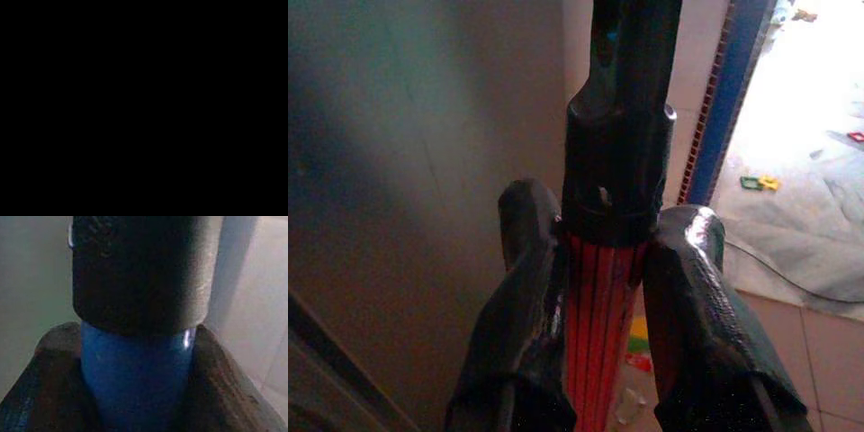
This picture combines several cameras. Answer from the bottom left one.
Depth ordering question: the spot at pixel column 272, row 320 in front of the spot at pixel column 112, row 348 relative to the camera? no
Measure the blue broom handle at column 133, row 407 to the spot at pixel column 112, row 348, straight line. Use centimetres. 1.2 cm
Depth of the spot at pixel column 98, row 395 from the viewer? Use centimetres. 7.0 cm
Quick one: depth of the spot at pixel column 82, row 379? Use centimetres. 7.2 cm
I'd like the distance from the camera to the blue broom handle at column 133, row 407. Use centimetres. 7.0 cm
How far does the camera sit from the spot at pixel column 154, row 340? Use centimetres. 6.4 cm
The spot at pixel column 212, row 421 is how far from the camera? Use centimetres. 6.8 cm
